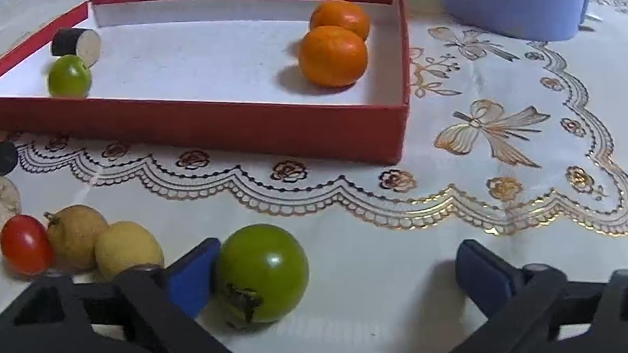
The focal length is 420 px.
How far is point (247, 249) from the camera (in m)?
0.115
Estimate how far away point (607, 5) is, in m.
0.470
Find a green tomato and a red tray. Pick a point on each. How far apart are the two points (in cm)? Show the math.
Green tomato: pixel (260, 265), depth ≈ 11.3 cm
Red tray: pixel (195, 66), depth ≈ 29.7 cm
Offset in the image plane ≈ 12.6 cm
Depth offset = 29.7 - 11.3 = 18.4 cm
Straight-line distance = sqrt(offset in the image plane^2 + depth offset^2) = sqrt(12.6^2 + 18.4^2) = 22.3 cm
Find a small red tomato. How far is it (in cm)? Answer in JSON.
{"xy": [24, 243], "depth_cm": 13.8}
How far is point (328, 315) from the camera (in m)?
0.142
